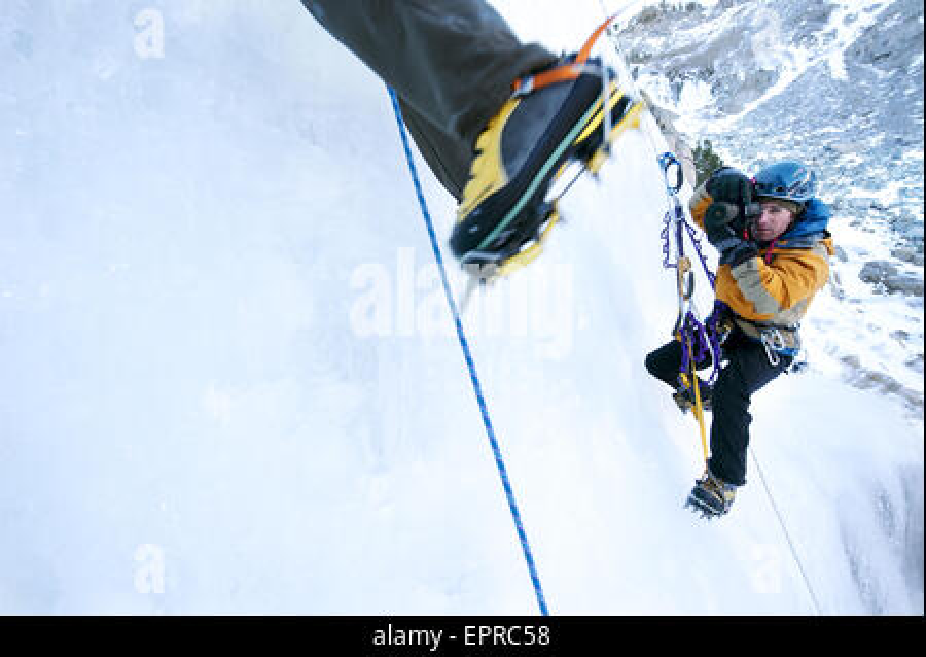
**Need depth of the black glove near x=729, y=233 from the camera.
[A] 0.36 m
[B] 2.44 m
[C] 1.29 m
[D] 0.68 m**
B

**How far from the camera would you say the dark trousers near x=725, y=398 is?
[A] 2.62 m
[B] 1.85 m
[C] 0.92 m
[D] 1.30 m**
A

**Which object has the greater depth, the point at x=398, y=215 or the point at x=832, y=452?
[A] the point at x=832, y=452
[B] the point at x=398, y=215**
A

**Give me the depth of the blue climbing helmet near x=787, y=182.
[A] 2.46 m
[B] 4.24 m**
A

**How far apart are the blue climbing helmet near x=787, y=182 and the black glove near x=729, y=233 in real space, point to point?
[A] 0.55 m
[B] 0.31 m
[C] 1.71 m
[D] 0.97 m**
B

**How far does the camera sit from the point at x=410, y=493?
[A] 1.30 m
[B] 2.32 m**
B

